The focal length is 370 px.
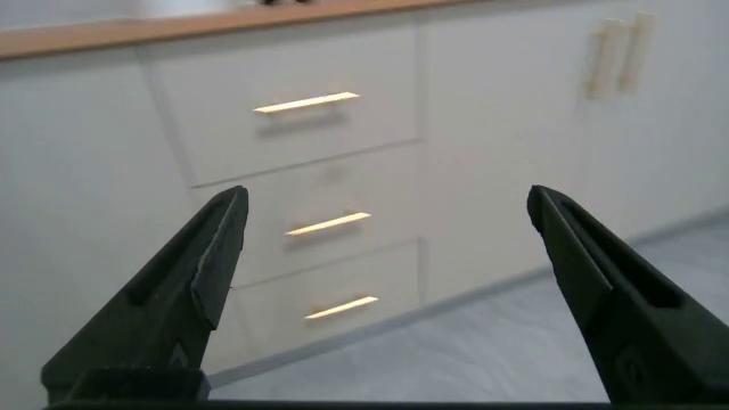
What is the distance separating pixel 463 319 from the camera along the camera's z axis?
3.238 feet

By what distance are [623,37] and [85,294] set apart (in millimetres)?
1114

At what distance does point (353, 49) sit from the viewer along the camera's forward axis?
57.9cm

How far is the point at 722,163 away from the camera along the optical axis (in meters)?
1.088

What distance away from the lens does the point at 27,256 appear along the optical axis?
0.577 meters

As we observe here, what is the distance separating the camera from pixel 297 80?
1.884ft

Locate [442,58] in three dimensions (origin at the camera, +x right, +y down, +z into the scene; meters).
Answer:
(0.138, -0.249, 0.638)

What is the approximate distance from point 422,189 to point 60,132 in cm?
59.7

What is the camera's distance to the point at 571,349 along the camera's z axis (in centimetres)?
89.0

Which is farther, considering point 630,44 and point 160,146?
point 630,44

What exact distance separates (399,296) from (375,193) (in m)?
0.316

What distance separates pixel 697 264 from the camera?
1.070 metres

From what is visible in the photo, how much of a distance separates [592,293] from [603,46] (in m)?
0.839

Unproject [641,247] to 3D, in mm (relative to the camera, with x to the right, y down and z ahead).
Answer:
(858, 134, 1132)

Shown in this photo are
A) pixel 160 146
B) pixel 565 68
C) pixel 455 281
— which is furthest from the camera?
pixel 455 281

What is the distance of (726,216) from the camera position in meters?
1.232

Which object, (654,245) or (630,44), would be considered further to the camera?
(654,245)

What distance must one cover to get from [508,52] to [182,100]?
1.822 feet

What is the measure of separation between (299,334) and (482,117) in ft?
2.038

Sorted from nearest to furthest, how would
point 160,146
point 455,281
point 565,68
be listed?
1. point 160,146
2. point 565,68
3. point 455,281

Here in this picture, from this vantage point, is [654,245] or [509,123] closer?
[509,123]

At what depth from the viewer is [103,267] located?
625mm

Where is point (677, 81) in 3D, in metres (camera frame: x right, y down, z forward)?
(0.714, -0.278, 0.837)
